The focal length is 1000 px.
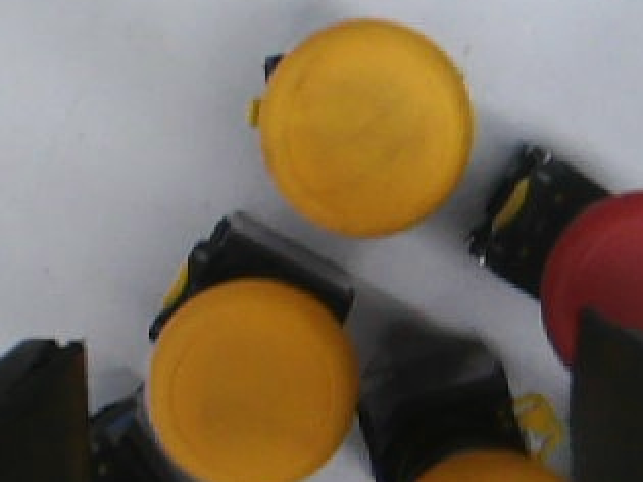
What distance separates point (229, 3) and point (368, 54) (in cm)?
8.1

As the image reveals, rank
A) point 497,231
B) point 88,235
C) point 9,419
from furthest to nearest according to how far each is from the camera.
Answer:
point 88,235, point 497,231, point 9,419

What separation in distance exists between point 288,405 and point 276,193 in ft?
0.27

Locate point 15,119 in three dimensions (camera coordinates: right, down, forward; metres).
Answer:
(-0.076, -0.030, 0.248)

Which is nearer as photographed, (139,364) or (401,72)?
(401,72)

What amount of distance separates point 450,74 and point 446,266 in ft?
0.29

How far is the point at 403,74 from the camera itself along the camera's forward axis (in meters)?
0.17

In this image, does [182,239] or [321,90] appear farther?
[182,239]

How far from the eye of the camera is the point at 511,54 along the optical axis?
248mm

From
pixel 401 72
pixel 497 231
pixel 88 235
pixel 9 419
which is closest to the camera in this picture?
pixel 9 419

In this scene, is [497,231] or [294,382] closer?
[294,382]

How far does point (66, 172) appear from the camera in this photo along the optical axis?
9.87 inches

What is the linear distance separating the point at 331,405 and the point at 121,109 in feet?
0.34

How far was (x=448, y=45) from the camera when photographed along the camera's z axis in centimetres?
24.7

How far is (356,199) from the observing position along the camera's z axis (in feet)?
0.59

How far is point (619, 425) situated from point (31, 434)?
6.3 cm

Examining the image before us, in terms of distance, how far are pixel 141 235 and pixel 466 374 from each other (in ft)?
0.29

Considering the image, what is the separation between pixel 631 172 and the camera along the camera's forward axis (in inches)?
9.99

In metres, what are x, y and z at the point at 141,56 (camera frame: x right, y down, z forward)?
(-0.045, -0.046, 0.246)

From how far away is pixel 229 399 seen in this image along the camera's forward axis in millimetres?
183

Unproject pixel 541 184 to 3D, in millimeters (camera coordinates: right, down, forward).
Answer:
(47, -12, 215)

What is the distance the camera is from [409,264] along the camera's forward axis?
0.845 feet

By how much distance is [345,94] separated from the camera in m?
0.17
